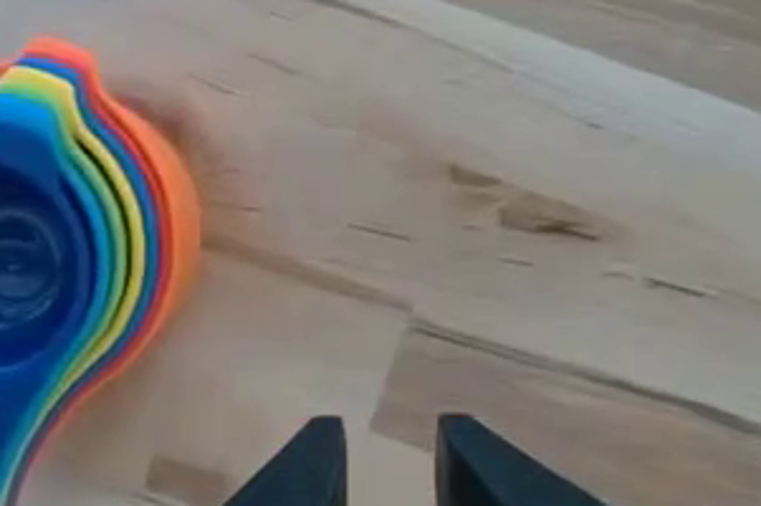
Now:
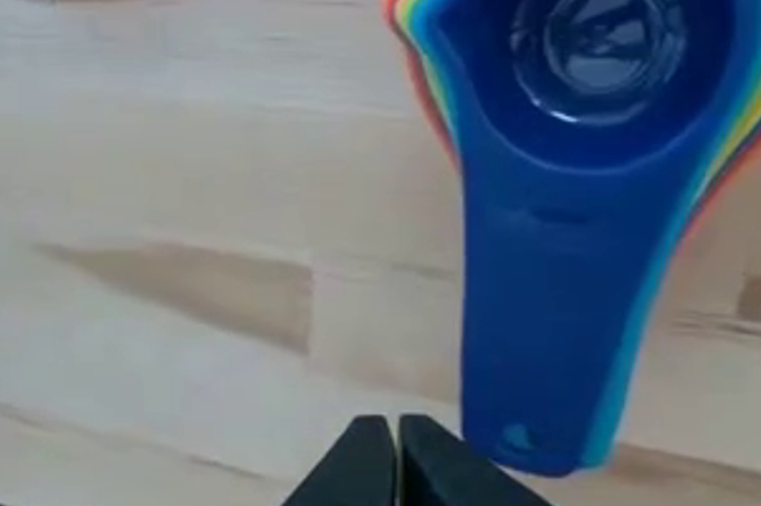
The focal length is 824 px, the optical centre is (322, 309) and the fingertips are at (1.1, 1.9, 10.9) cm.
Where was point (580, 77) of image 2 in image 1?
out of view
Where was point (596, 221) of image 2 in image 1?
out of view
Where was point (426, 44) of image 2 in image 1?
out of view
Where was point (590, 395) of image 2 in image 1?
out of view
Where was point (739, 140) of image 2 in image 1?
[84, 368]
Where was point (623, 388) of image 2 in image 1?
out of view
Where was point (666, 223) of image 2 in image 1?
[17, 422]
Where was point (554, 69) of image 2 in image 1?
out of view
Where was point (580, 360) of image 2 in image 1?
out of view
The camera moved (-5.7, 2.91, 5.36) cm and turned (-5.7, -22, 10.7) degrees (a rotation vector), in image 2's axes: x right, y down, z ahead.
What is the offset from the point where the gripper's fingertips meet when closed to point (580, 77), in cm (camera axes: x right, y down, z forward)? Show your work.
Same point in image 1: out of view, so can't triangulate
Depth ≈ 16.7 cm
Right of the camera = (x - centre x) · depth / focal length = (580 - 322) · 16.7 / 824 = 5.2 cm
Down from the camera = (y - centre y) · depth / focal length = (77 - 309) · 16.7 / 824 = -4.7 cm
From the fingertips = (right, down, depth) - fingertips = (5.2, -4.7, 16.7) - (1.1, 1.9, 10.9) = (4.1, -6.6, 5.8) cm
Is that point where the fingertips would close? no
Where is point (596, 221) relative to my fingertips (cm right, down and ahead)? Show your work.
Same point in image 1: out of view, so can't triangulate
Depth ≈ 16.3 cm
Right of the camera = (x - centre x) · depth / focal length = (596 - 322) · 16.3 / 824 = 5.4 cm
Down from the camera = (y - centre y) · depth / focal length = (221 - 309) · 16.3 / 824 = -1.7 cm
From the fingertips = (right, down, depth) - fingertips = (5.4, -1.7, 16.3) - (1.1, 1.9, 10.9) = (4.3, -3.6, 5.4) cm
Is that point where the fingertips would close? no
